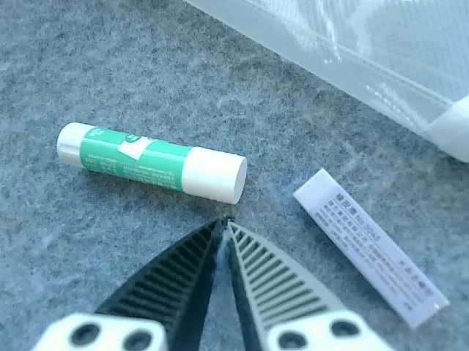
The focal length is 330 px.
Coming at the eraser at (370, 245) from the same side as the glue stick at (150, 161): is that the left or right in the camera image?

left

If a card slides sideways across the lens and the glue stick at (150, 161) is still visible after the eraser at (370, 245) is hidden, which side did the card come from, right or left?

right

